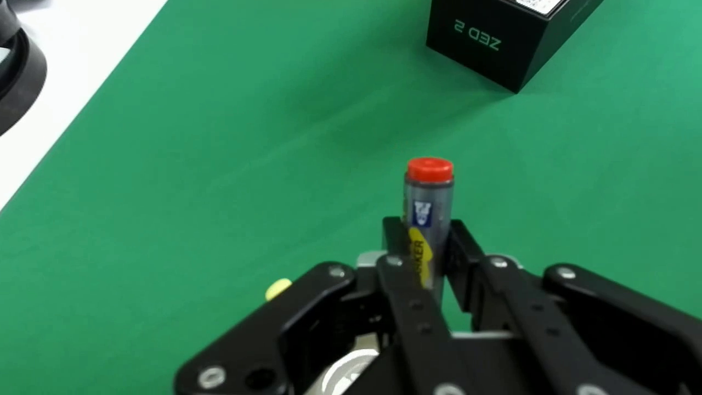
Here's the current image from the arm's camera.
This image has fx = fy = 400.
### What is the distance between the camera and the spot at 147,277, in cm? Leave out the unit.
29.6

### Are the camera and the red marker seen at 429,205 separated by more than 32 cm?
no

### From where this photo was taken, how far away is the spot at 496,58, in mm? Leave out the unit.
345

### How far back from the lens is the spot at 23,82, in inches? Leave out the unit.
16.4

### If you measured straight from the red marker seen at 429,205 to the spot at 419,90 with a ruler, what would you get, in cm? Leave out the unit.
23.8

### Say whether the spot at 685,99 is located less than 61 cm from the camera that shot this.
yes

